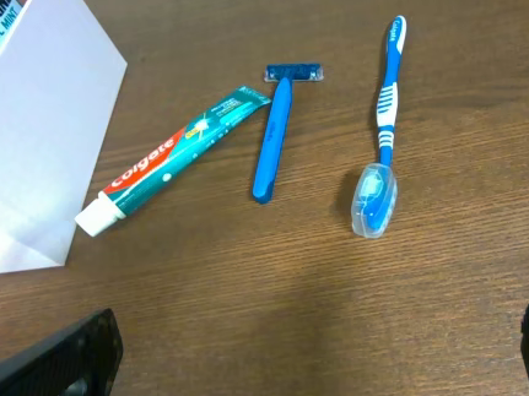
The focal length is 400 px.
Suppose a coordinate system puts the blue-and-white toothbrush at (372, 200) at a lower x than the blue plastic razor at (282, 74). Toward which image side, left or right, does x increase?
left
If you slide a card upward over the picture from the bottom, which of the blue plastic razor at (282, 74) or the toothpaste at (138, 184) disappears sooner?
the toothpaste
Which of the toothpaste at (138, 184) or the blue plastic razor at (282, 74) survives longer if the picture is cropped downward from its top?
the toothpaste
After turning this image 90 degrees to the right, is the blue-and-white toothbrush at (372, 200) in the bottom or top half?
bottom
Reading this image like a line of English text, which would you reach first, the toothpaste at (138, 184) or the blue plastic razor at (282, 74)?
the toothpaste
